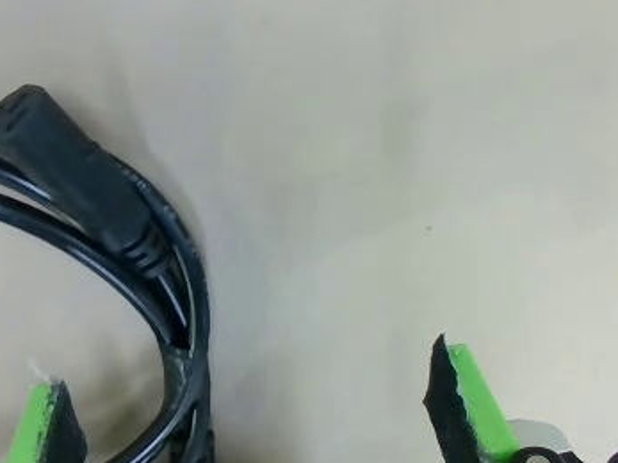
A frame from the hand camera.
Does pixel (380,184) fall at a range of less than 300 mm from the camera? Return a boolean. True
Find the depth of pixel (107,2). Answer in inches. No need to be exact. About 6 in.
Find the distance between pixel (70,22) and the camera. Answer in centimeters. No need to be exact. 15 cm, roughly.
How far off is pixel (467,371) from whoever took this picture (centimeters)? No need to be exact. Looks like 13 cm.
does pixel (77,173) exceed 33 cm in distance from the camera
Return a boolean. False
